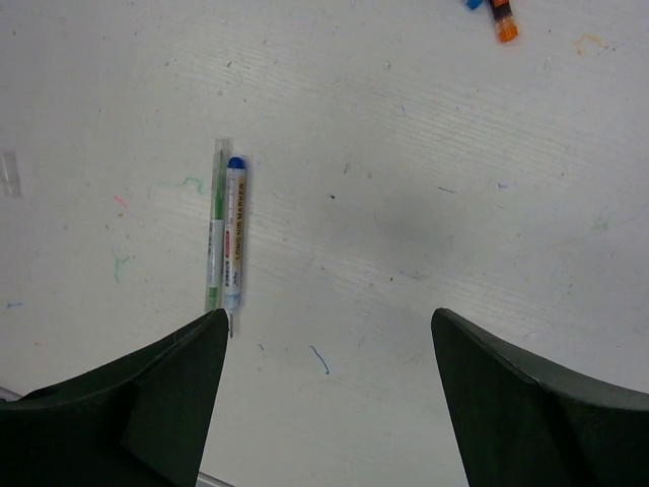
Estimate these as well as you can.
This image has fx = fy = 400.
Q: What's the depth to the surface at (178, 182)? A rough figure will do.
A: Its depth is about 28 centimeters.
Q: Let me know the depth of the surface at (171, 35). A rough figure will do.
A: Close to 26 centimeters.
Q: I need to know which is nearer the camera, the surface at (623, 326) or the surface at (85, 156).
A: the surface at (623, 326)
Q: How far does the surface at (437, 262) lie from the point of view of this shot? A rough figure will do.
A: That's 25 centimeters.
